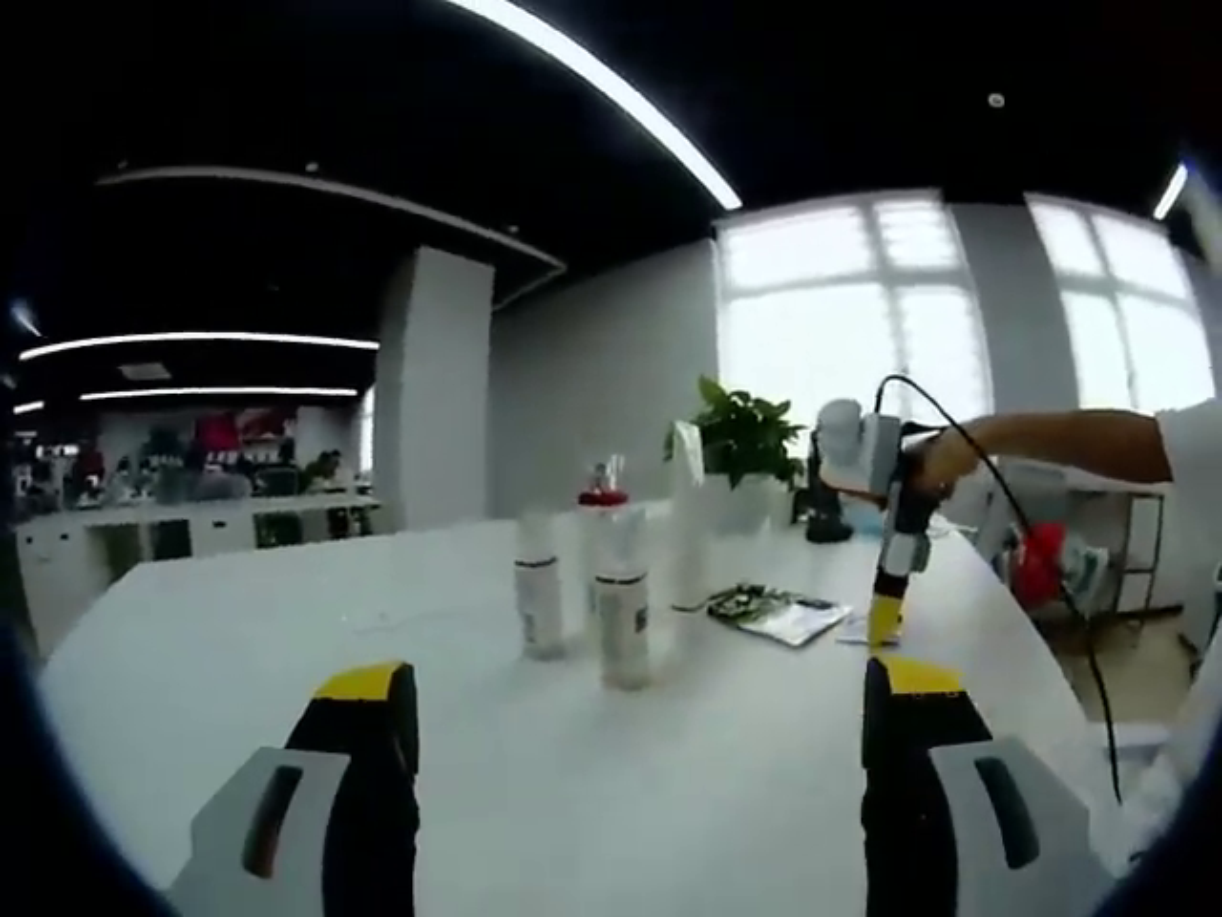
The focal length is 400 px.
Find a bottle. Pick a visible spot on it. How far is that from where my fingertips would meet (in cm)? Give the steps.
Where the fingertips would meet: at (623, 636), depth ~ 12.4 cm
Bottle: at (621, 581), depth ~ 26.1 cm
Ahead = object depth - fingertip depth = 26.1 - 12.4 = 13.7 cm
Right of the fingertips ~ -0.4 cm
Down from the fingertips ~ 1.6 cm
Straight-line distance = sqrt(ahead**2 + right**2 + down**2) = sqrt(13.7**2 + (-0.4)**2 + 1.6**2) = 13.8 cm
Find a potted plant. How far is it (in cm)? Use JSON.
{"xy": [749, 434], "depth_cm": 95.0}
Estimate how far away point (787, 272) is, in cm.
218.4
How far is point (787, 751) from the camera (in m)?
0.173
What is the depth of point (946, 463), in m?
0.247
